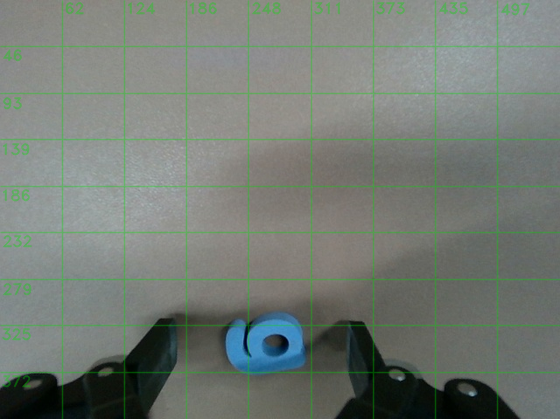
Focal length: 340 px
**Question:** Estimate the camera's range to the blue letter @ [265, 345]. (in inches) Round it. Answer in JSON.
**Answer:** {"estimate_in": 6}

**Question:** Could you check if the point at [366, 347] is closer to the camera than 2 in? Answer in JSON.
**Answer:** {"estimate": false}

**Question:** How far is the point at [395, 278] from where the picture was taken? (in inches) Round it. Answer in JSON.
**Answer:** {"estimate_in": 6}

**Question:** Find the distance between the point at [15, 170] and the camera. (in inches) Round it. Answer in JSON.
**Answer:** {"estimate_in": 6}

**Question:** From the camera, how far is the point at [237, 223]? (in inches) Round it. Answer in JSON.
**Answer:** {"estimate_in": 6}

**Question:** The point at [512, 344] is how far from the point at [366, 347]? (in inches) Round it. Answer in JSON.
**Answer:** {"estimate_in": 3}

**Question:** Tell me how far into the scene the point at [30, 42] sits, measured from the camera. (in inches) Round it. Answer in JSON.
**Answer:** {"estimate_in": 5}

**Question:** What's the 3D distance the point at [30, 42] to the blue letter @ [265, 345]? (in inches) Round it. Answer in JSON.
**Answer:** {"estimate_in": 6}

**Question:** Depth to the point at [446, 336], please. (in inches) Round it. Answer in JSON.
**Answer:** {"estimate_in": 6}

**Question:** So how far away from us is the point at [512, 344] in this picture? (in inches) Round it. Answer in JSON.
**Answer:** {"estimate_in": 6}

